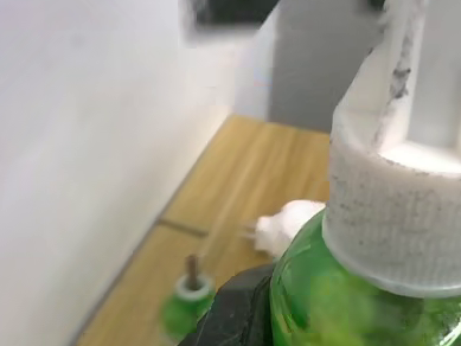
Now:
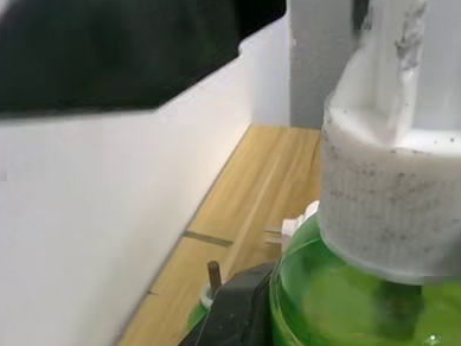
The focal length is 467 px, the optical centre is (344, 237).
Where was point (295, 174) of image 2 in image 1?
[272, 169]
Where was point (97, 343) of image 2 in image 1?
[67, 327]
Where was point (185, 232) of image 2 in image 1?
[159, 220]
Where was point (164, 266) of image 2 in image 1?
[136, 253]
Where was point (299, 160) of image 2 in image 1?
[276, 155]
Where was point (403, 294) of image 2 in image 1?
moved
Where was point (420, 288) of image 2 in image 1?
moved
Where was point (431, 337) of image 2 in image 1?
moved
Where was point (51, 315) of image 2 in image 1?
[23, 300]
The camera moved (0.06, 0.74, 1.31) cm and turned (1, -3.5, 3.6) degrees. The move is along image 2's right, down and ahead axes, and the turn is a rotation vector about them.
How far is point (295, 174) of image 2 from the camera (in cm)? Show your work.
Match in image 1: (272, 169)
Lens distortion: small
With the camera's turn undone = (272, 169) rotated by (-1, 3.5, -3.6) degrees = (297, 182)
Disparity in y = 182 - 174 = 8 px, too small to triangulate
Estimated depth ≈ 52.9 cm
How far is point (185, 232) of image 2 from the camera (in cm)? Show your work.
Match in image 1: (159, 220)
Lens distortion: small
With the camera's turn undone = (159, 220) rotated by (-1, 3.5, -3.6) degrees = (191, 239)
Disparity in y = 239 - 232 = 7 px, too small to triangulate
Estimated depth ≈ 42.2 cm
